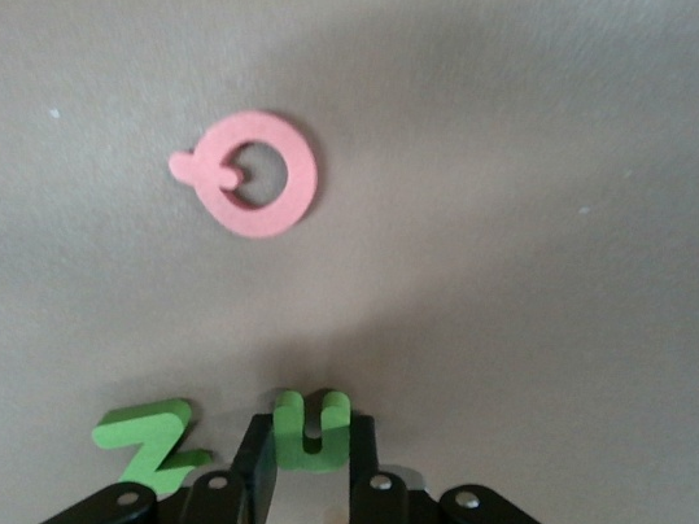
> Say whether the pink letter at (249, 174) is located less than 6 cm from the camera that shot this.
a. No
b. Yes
a
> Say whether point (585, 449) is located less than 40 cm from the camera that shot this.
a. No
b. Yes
b
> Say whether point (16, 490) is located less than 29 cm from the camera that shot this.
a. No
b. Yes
b
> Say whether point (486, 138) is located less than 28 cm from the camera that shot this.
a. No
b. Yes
b
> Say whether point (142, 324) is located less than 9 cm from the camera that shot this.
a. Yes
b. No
b
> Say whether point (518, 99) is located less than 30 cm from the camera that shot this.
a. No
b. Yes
b
